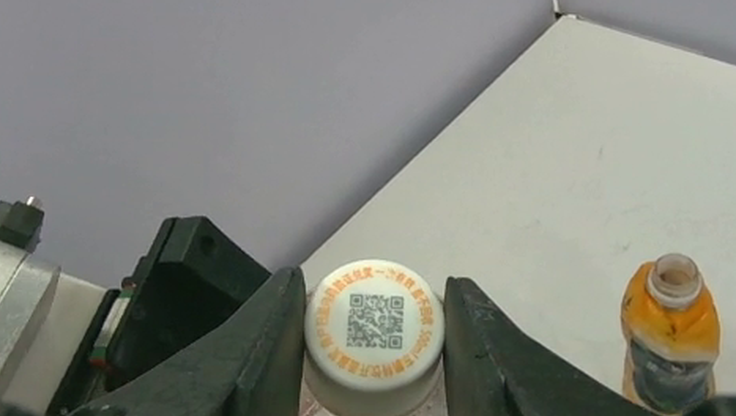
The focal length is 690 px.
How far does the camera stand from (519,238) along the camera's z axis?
28.71 inches

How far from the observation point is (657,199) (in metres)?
0.702

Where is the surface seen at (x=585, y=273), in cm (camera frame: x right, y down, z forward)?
(21.7, 6.5, 67.7)

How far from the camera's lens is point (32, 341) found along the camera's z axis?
216mm

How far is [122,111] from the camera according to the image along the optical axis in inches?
23.23

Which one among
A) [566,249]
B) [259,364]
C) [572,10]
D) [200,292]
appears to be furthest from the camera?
[572,10]

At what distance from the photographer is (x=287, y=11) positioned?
659 millimetres

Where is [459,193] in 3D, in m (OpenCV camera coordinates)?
(0.108, -0.018, 0.799)

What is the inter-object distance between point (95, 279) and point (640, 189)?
55.4 centimetres

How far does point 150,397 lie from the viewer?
3.17 inches

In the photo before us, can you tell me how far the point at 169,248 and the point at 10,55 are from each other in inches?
13.85

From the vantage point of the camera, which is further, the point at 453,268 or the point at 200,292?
the point at 453,268

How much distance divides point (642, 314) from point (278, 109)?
0.413m

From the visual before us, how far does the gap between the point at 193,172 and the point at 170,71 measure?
105 millimetres

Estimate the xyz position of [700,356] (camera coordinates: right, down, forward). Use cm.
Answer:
(21.4, 9.5, 43.2)

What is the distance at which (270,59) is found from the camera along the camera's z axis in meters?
0.666

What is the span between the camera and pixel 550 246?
0.710 metres

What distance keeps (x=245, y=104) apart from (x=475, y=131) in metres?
0.313

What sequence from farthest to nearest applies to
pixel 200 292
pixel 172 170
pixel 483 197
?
pixel 483 197 → pixel 172 170 → pixel 200 292

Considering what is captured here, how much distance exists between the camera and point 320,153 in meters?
0.764

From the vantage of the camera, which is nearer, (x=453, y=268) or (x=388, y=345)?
(x=388, y=345)

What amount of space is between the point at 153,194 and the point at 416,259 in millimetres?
287

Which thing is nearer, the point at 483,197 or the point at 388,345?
the point at 388,345
